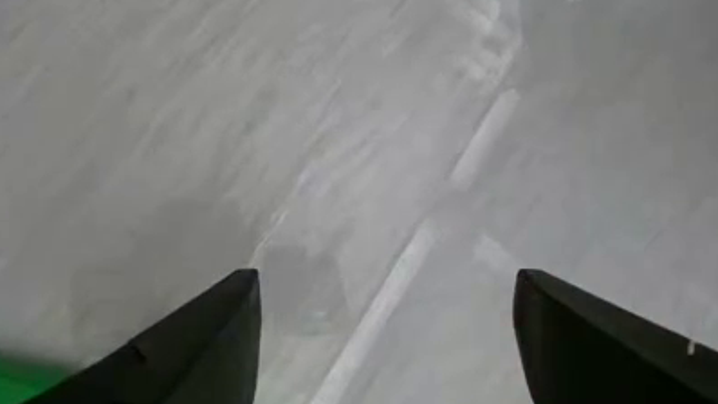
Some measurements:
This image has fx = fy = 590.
Query: Which one is closer up, the point at (671, 311) or the point at (44, 237)?
Result: point at (44, 237)
Query: I want to know how far the point at (386, 217) is from the camera. In metres, please. Digits only.
Result: 0.225
Query: What is the depth value of the point at (536, 64), in metres? Digits only.
Result: 0.247
Query: The point at (386, 217) is how far from the point at (432, 56), in metres? Digits only.
Result: 0.066
Query: Could you estimate how far the point at (432, 56) is from the camera, in metres? Digits only.
Result: 0.234
